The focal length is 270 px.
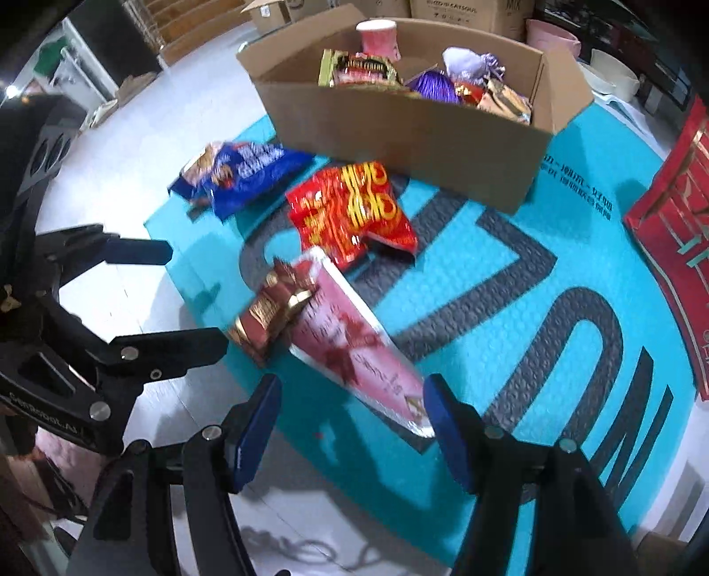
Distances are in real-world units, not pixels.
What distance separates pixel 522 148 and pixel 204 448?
21.0cm

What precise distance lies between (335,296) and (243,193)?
117mm

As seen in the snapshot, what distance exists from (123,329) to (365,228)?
0.278m

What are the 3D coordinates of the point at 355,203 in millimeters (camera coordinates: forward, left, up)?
(165, -2, 66)

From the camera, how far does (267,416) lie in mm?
95

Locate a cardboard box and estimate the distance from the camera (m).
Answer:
[411, 137], 0.160 m

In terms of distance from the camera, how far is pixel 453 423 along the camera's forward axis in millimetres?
81

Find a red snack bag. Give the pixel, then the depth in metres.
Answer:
(349,212), 0.167 metres

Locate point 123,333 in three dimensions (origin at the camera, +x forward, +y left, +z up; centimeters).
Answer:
(22.1, 25.1, -2.9)

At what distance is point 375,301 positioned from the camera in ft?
0.589

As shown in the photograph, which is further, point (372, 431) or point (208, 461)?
point (372, 431)

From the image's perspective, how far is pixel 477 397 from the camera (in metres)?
0.148

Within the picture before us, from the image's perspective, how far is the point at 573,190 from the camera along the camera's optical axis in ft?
0.582

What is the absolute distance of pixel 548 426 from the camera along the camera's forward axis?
131 millimetres

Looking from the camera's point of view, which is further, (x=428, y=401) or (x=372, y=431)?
(x=372, y=431)

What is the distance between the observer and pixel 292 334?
0.176 meters

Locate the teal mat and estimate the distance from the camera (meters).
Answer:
[434, 509], 0.130 meters

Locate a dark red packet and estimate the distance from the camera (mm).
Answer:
(270,314), 174 mm

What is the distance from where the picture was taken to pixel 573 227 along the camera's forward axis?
168mm

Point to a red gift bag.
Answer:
(673, 265)

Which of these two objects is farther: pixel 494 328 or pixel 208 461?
pixel 494 328

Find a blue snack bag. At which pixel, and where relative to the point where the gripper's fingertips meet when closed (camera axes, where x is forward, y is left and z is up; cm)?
(239, 173), offset (7.0, 9.8, 15.1)

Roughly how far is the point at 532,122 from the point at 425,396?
27.9 centimetres
